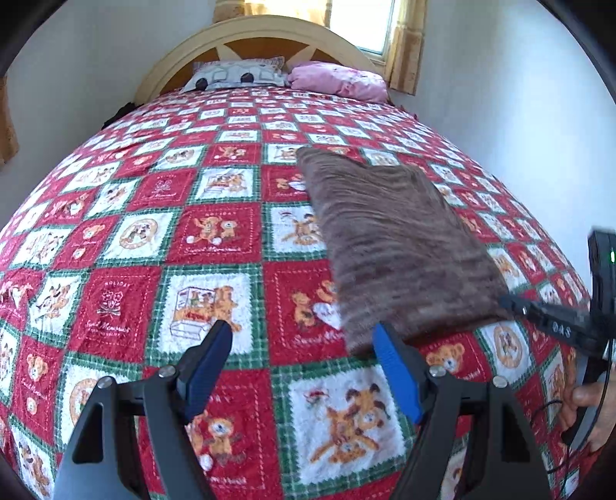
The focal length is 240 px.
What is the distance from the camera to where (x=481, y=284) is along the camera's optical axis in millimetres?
191

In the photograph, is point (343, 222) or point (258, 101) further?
point (258, 101)

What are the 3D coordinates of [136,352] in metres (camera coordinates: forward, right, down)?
(0.136, -0.123, 0.067)

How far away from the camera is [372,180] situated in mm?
273

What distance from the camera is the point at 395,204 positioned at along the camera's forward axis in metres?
0.245

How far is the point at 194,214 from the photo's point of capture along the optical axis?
0.248 m

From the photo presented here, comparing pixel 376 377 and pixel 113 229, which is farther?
pixel 113 229

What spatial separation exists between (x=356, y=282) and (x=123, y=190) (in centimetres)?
35.2

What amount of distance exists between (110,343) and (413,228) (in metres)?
0.298

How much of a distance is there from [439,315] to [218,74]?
1494 millimetres

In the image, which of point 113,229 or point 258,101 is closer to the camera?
point 113,229

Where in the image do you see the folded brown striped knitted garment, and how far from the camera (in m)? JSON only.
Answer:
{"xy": [396, 239], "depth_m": 0.200}

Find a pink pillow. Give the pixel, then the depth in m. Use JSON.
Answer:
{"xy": [339, 78], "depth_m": 1.000}

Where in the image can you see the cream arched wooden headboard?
(261, 34)

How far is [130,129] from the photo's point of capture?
521 mm

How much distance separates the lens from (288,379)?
0.143m

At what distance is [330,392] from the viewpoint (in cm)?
13.8

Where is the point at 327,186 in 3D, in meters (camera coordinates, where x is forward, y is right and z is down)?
(0.239, 0.028, -0.081)

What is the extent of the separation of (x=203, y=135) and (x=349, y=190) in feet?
1.189

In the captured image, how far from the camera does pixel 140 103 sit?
1116 millimetres

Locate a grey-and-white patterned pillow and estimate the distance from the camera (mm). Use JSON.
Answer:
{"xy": [235, 75], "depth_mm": 979}
